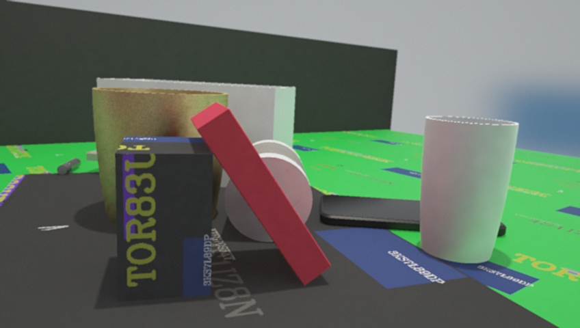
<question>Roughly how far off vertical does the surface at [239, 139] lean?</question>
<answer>0°</answer>
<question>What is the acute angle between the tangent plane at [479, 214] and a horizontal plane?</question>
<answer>85°</answer>
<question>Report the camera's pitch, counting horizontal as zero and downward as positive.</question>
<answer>11°</answer>
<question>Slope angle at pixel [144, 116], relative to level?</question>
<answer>88°</answer>
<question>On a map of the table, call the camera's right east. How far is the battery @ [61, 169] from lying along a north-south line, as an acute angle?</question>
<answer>8°</answer>
